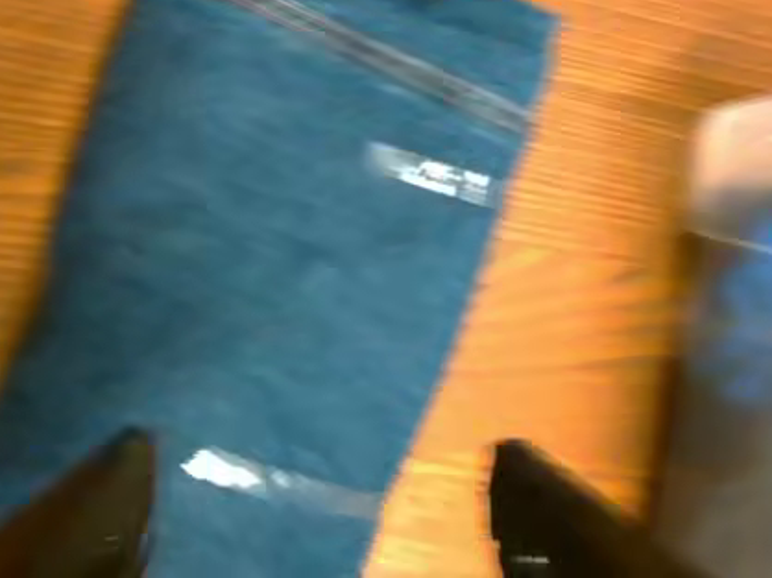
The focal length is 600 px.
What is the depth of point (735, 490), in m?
0.303
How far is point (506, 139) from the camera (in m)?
0.325
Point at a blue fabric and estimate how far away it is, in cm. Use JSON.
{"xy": [265, 270], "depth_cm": 26.9}
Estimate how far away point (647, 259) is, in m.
0.355
